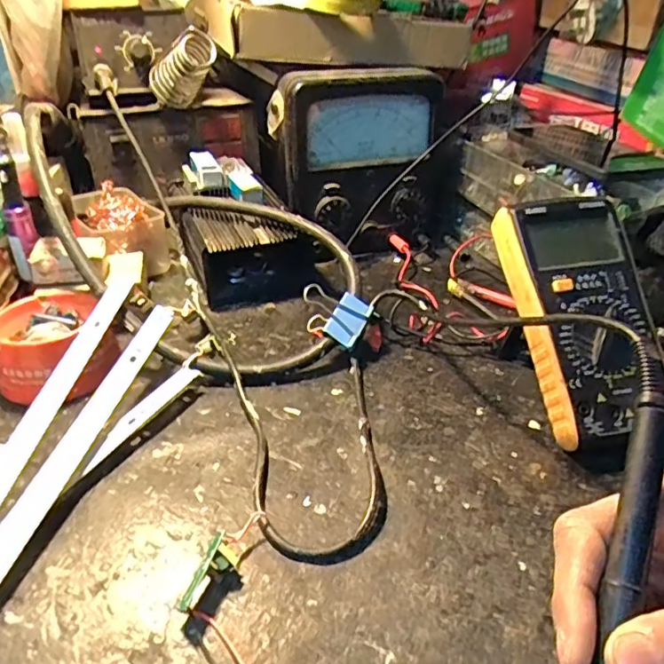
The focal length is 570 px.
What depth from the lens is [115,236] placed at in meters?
0.54

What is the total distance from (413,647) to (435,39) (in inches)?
22.36

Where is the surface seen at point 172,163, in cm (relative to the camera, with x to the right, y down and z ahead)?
(-18.1, -19.1, 64.8)

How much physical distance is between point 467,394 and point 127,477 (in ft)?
0.78

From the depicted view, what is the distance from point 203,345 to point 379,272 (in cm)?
22.7

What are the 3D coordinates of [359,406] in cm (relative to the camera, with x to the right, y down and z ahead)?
(2.0, 5.2, 40.2)

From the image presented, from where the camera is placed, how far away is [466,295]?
527mm

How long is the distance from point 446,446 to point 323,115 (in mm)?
345

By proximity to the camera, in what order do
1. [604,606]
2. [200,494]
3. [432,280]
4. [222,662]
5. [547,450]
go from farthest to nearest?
[432,280] > [547,450] > [200,494] > [222,662] > [604,606]

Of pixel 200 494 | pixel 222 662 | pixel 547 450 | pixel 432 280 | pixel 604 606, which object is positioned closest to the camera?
pixel 604 606

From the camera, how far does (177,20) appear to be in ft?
2.01

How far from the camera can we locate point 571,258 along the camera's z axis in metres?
0.38

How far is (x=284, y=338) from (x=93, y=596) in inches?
10.03

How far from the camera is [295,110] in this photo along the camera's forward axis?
0.54 meters

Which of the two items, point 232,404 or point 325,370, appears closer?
point 232,404

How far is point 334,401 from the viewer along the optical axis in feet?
1.33

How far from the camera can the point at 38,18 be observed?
1.741 feet

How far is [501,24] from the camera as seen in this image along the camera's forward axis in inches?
27.39

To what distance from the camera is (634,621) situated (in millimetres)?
191

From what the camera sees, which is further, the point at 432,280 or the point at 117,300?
the point at 432,280

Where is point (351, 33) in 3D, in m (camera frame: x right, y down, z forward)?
(0.020, -0.294, 0.562)

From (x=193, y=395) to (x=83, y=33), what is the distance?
41.8 centimetres

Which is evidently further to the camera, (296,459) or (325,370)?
(325,370)
